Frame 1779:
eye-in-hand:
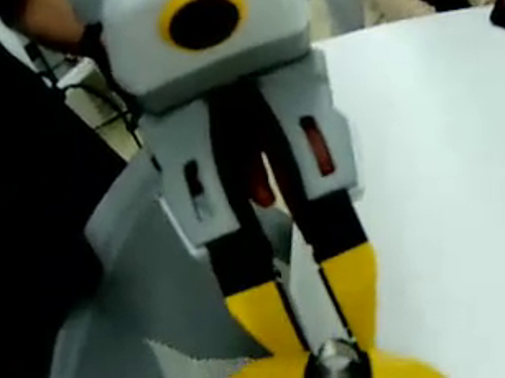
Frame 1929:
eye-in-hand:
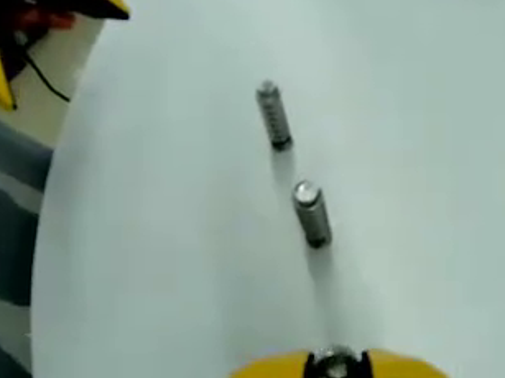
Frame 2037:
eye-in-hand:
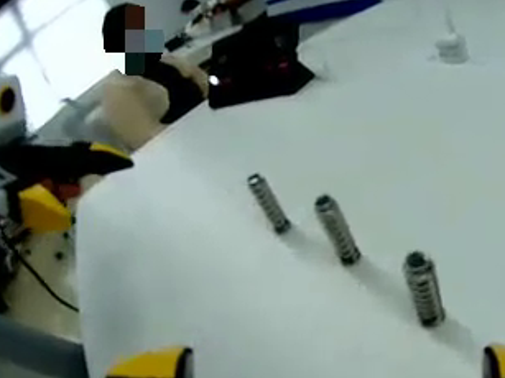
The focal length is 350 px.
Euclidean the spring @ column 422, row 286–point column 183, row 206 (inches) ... 13.0
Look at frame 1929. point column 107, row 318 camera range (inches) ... 8.6
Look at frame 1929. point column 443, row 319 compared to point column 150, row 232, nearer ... point column 443, row 319
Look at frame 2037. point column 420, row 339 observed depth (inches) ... 6.5
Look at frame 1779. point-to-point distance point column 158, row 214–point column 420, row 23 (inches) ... 23.3
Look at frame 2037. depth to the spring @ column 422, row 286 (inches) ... 5.8
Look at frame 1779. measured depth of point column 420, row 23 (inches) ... 22.1
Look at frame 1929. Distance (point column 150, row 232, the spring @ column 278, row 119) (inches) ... 4.8
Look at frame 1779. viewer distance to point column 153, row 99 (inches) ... 5.1
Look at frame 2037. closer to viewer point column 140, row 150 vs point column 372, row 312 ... point column 372, row 312
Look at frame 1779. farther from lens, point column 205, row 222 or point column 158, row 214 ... point column 158, row 214
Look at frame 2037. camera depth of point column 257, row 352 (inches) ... 8.5
